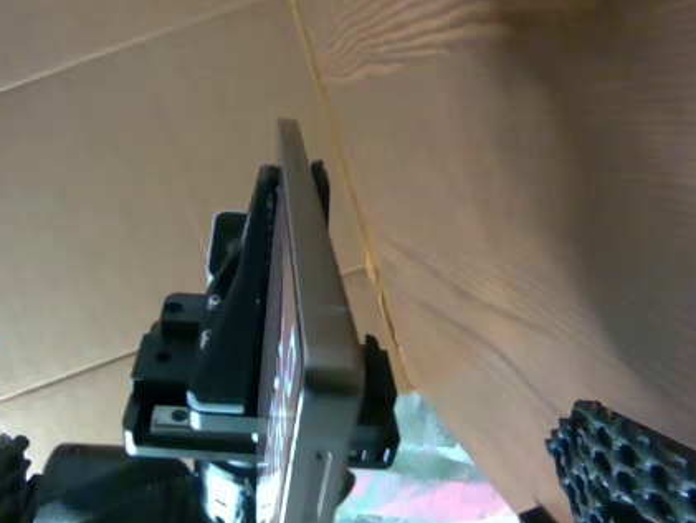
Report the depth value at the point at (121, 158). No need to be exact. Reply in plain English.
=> About 0.65 m from the camera.
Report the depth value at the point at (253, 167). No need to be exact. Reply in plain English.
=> About 0.70 m from the camera.
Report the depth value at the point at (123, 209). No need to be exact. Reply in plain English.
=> About 0.67 m from the camera.
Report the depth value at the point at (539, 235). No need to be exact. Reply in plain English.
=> About 0.32 m from the camera.
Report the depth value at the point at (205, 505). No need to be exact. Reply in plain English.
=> About 0.21 m from the camera.
